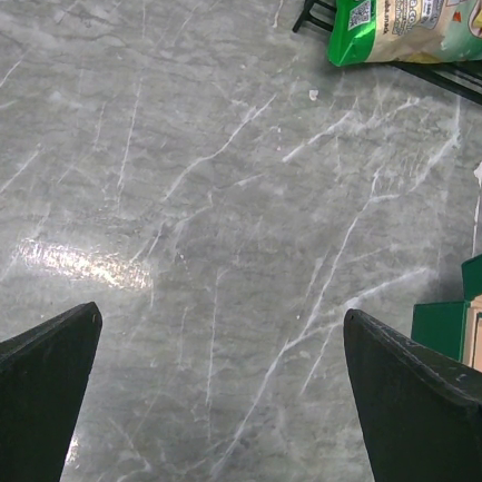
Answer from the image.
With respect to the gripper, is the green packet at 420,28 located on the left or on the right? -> Right
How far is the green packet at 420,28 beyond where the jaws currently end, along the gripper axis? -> 10.2 in
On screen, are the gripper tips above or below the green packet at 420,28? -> Below
